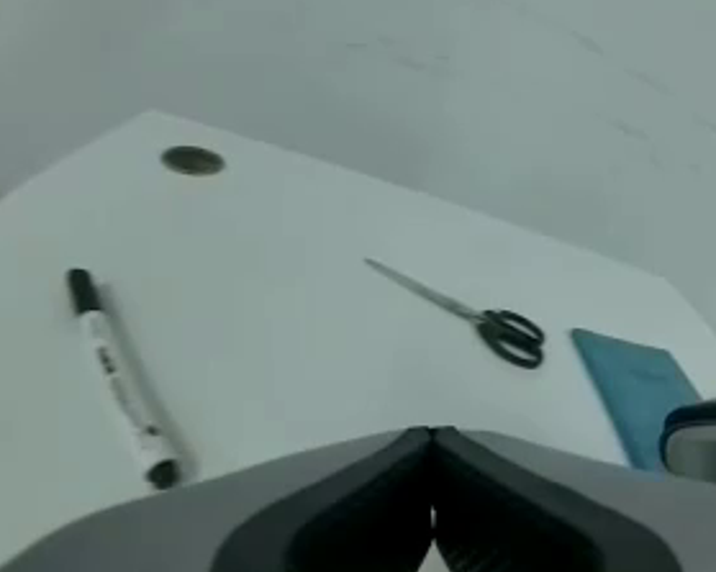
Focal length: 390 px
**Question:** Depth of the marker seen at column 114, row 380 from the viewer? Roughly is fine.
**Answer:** I'd say 0.19 m.

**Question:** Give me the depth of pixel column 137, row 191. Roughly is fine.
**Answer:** 0.33 m.

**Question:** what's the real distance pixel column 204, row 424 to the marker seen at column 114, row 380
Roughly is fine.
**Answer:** Straight line: 0.05 m.

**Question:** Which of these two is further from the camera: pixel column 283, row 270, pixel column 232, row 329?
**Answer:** Pixel column 283, row 270 is the more distant one.

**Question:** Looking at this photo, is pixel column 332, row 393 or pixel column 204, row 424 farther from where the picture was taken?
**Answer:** Pixel column 332, row 393 is deeper.

